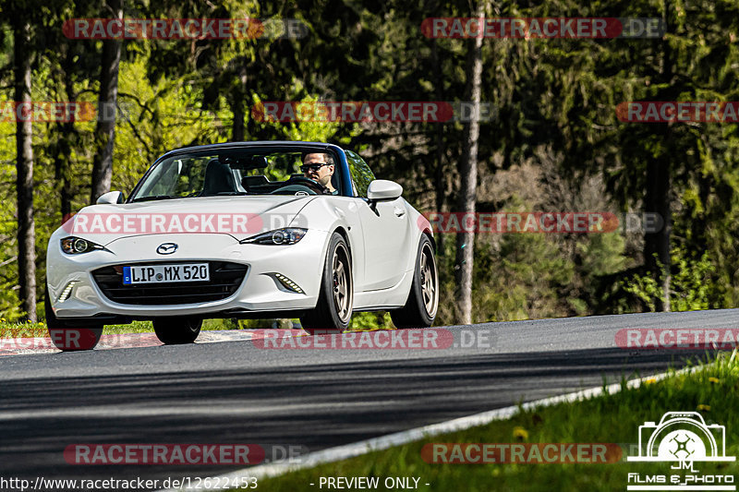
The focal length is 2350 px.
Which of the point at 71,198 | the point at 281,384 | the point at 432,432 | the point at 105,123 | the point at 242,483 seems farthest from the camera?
the point at 71,198

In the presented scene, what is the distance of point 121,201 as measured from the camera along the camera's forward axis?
19.8 metres

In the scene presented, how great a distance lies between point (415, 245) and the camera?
860 inches

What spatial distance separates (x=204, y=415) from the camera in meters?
10.9

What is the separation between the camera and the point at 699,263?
186ft

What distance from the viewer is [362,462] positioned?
28.2 feet

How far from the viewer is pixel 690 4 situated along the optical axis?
59.9 m

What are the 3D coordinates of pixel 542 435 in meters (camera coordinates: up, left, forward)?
(-0.78, -0.71, 9.67)

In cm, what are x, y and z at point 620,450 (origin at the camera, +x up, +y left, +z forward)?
(-82, -100, 939)

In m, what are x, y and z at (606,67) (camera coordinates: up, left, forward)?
(4.50, -5.98, 59.34)

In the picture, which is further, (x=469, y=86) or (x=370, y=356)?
(x=469, y=86)

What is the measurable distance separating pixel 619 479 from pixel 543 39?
169ft

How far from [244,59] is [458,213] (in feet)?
20.7

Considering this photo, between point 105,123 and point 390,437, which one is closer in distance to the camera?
point 390,437

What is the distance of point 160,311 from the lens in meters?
17.2

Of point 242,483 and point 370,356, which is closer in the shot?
point 242,483

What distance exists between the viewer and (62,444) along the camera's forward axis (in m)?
9.80

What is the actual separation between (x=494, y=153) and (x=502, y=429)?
59975 mm

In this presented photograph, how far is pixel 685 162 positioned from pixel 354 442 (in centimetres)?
4776

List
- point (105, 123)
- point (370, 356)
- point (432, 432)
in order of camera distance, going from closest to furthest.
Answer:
point (432, 432)
point (370, 356)
point (105, 123)

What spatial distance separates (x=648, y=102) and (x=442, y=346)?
41289 mm

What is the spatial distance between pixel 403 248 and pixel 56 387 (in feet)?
27.3

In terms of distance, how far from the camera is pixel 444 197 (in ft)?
234
